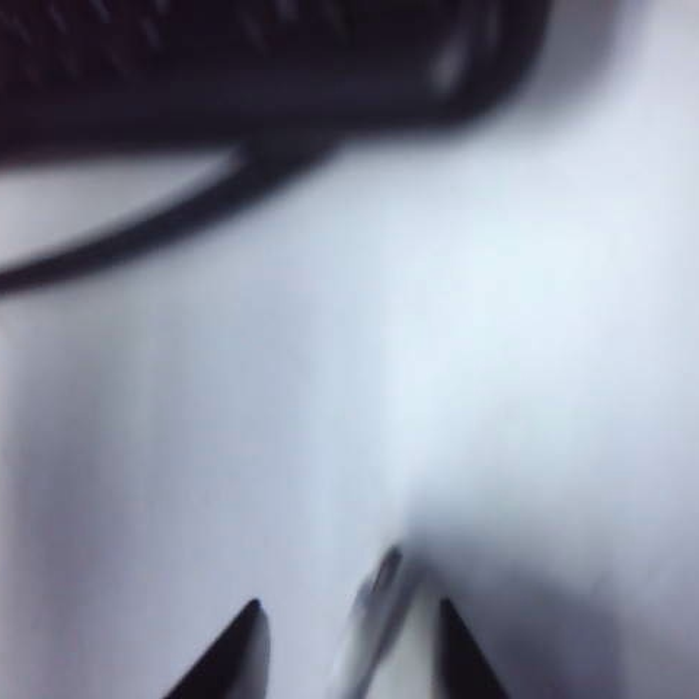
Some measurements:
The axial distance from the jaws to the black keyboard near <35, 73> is 10.7 centimeters.
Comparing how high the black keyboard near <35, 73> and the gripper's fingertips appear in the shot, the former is higher.
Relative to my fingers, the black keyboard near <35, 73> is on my left.
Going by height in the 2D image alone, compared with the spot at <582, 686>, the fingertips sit higher.
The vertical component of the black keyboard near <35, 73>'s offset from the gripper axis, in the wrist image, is 5.4 centimeters up.
